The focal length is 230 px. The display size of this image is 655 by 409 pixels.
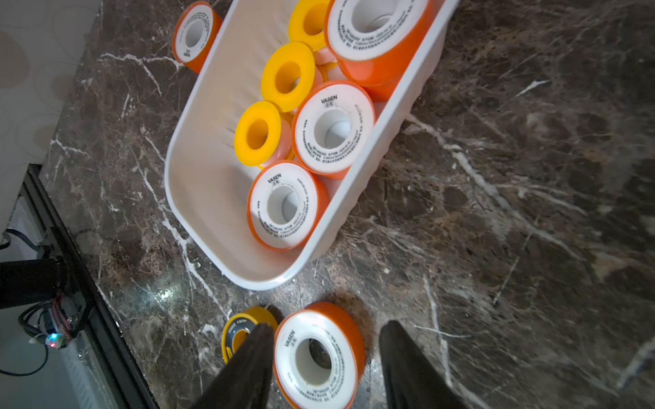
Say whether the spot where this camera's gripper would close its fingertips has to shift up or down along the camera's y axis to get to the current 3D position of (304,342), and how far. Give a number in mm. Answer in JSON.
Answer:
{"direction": "down", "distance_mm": 55}

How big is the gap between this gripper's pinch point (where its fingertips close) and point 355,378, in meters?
0.092

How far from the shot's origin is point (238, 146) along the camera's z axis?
0.720 ft

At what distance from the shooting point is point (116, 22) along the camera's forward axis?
40.9cm

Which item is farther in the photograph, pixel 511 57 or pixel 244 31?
pixel 244 31

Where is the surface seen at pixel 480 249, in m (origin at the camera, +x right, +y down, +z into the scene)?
(0.105, 0.030, 0.157)

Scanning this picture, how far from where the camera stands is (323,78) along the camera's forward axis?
0.213m

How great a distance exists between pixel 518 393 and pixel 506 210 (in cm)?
10.6

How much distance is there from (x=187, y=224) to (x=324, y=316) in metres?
0.126

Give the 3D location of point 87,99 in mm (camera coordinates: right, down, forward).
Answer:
(-446, -181, 426)

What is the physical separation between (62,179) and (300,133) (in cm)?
54.3

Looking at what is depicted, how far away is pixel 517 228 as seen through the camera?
150mm

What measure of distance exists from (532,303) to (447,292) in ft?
0.154

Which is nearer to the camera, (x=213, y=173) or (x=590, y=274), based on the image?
(x=590, y=274)

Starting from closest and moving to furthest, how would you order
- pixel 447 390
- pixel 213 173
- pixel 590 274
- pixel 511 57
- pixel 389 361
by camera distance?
pixel 447 390, pixel 389 361, pixel 590 274, pixel 511 57, pixel 213 173

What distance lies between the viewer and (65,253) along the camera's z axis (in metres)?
0.389

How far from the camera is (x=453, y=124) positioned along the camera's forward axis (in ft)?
0.561

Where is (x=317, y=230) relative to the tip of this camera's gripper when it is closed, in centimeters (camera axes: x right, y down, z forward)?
(-0.6, -3.5, 4.0)

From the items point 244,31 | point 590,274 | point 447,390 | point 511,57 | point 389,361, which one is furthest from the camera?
point 244,31

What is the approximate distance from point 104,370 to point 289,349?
12.87 inches

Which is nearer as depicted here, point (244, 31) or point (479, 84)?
point (479, 84)

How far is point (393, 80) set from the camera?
16.2cm

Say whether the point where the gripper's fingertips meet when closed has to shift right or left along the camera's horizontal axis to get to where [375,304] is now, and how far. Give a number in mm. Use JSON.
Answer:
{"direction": "right", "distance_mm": 38}

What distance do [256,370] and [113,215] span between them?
0.413 m

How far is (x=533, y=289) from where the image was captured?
0.471 ft

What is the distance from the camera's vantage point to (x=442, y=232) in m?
0.167

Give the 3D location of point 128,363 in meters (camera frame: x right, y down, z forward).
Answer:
(-0.258, 0.196, 0.299)
